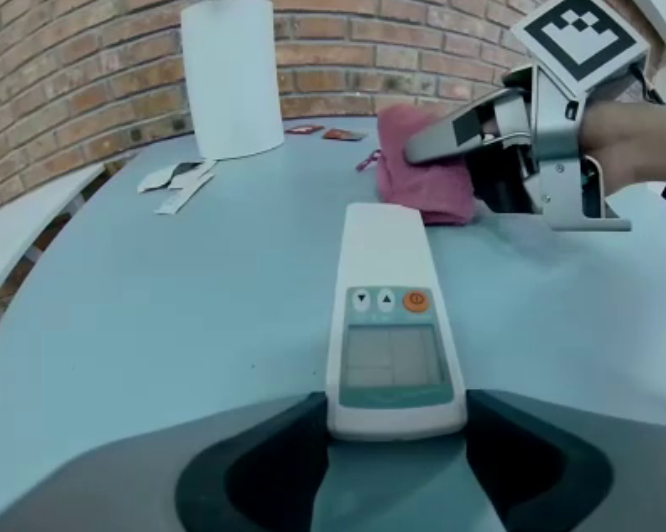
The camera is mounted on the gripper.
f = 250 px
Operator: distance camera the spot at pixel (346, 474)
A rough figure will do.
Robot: 8 cm.
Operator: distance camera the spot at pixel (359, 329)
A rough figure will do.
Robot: 11 cm.
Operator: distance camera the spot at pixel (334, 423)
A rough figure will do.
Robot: 8 cm.
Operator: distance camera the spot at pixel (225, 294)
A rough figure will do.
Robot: 16 cm.
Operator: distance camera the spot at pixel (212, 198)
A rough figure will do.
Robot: 26 cm.
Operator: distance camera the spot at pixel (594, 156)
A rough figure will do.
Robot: 10 cm.
